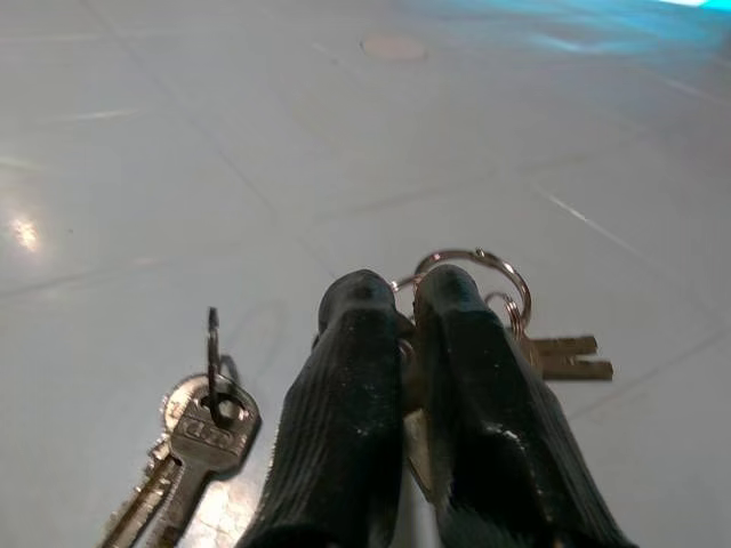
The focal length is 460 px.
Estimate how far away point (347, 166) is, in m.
0.210
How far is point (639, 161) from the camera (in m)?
0.254
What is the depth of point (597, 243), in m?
0.193
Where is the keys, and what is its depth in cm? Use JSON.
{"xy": [200, 428], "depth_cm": 11.3}
